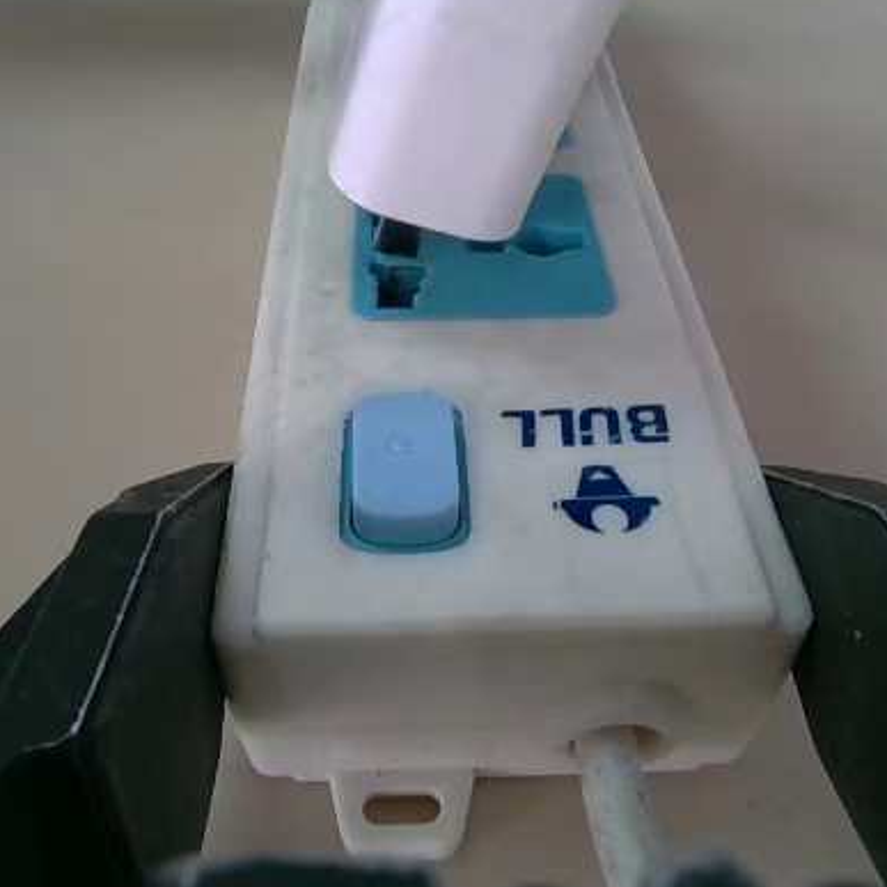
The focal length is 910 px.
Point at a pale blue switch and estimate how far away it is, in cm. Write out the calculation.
Location: (402, 434)
Opposite edges: (349, 471), (459, 471)
Size in pixels = 459 - 349 = 110 px
Actual size ≈ 1.0 cm
Depth = focal length · actual size / size in pixels = 910 · 1.0 / 110 = 8.3 cm
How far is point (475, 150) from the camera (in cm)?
9.4
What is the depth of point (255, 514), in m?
0.09
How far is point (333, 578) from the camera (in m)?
0.08
